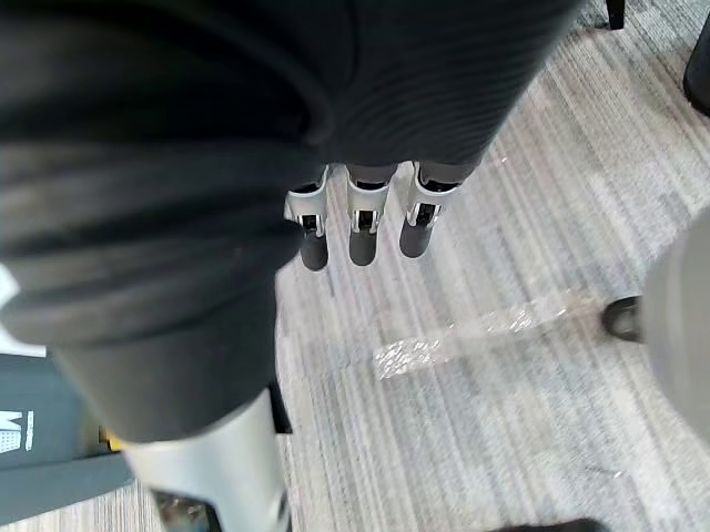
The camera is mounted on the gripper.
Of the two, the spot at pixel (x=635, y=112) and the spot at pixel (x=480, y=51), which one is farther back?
The spot at pixel (x=635, y=112)
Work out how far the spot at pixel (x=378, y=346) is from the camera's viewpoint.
Roughly 601 millimeters
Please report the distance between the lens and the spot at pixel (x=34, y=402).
Roughly 589 millimeters
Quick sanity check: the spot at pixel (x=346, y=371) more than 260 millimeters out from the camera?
Yes
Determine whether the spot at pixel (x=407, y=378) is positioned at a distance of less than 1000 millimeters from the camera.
Yes
